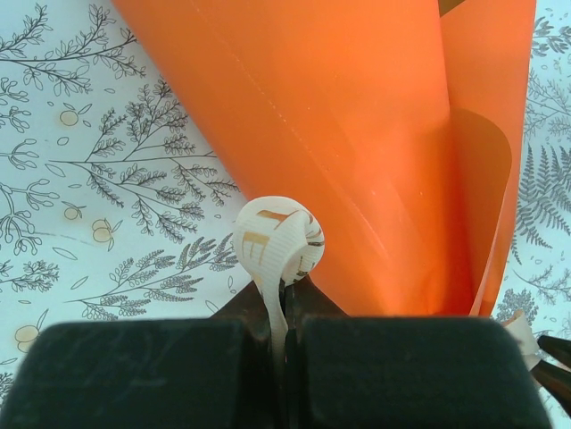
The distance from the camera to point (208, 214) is 22.5 cm.
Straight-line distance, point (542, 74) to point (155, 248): 37.8 cm.
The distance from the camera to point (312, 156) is 15.3 cm.
